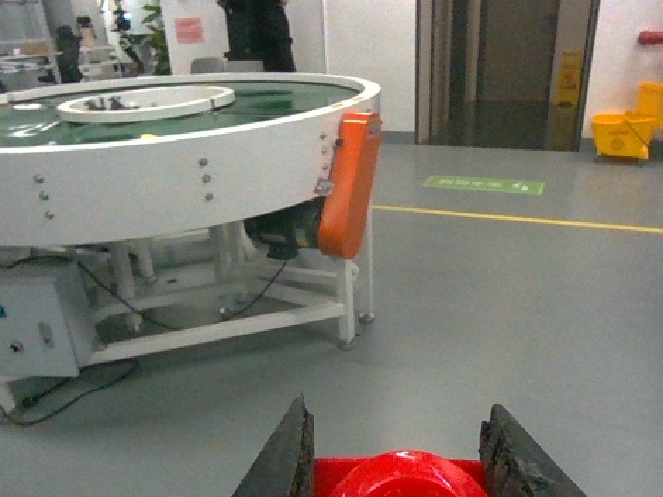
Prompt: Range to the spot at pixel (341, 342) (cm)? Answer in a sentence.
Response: The spot at pixel (341, 342) sits 201.6 centimeters from the camera.

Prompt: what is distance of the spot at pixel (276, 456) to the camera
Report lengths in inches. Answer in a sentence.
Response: Along the camera's viewing axis, the spot at pixel (276, 456) is 2.9 inches out.

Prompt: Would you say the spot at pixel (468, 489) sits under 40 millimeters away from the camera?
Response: no

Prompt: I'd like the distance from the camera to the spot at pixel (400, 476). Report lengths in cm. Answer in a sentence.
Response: The spot at pixel (400, 476) lies at roughly 7.5 centimeters from the camera.

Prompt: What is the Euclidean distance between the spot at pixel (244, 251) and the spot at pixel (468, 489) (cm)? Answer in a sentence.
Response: The estimated distance from the spot at pixel (468, 489) to the spot at pixel (244, 251) is 225.3 centimeters.

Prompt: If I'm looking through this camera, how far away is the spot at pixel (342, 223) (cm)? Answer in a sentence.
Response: In camera coordinates, the spot at pixel (342, 223) has a depth of 164.7 centimeters.

